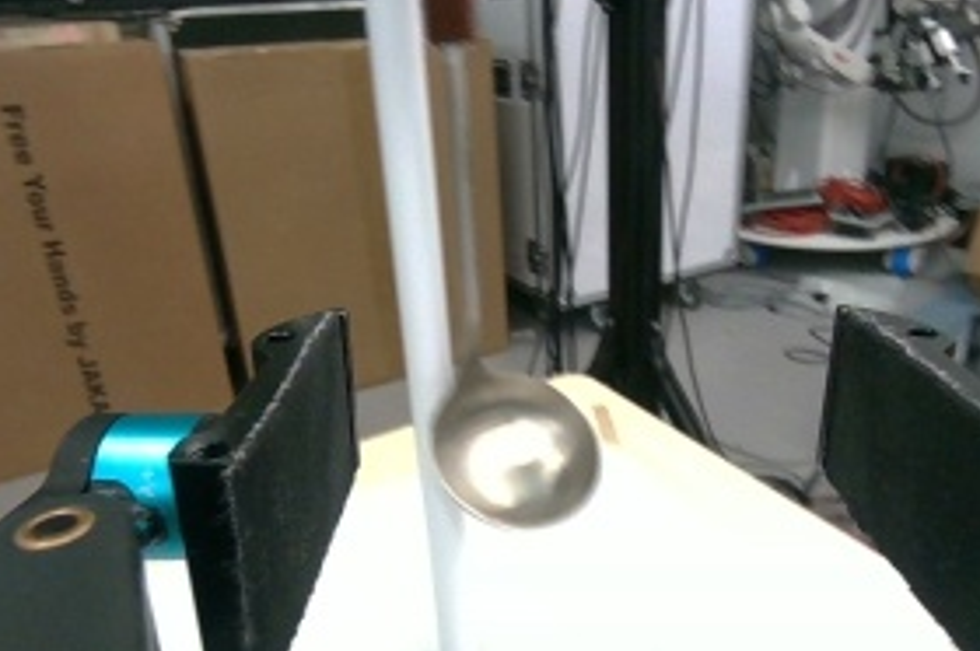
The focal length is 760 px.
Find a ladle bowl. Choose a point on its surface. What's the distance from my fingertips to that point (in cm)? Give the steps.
Where the fingertips would meet: at (572, 388), depth ~ 11.2 cm
Ladle bowl: at (516, 449), depth ~ 29.7 cm
Ahead = object depth - fingertip depth = 29.7 - 11.2 = 18.5 cm
Right of the fingertips ~ -0.7 cm
Down from the fingertips ~ 3.7 cm
Distance = sqrt(ahead**2 + right**2 + down**2) = sqrt(18.5**2 + (-0.7)**2 + 3.7**2) = 18.9 cm
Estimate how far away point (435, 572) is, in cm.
34.7
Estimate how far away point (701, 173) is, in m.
2.53
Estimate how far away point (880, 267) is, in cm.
279.4
